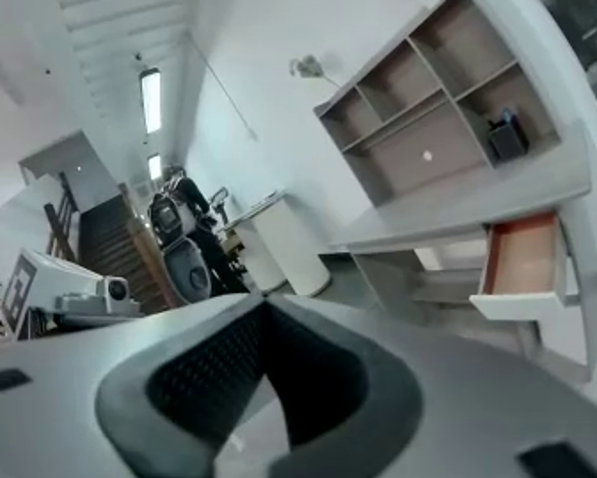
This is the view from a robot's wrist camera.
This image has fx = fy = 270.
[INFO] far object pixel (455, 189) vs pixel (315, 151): pixel (315, 151)
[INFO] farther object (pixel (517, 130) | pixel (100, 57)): pixel (100, 57)
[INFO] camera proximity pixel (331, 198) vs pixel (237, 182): pixel (331, 198)
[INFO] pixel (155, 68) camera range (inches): 42
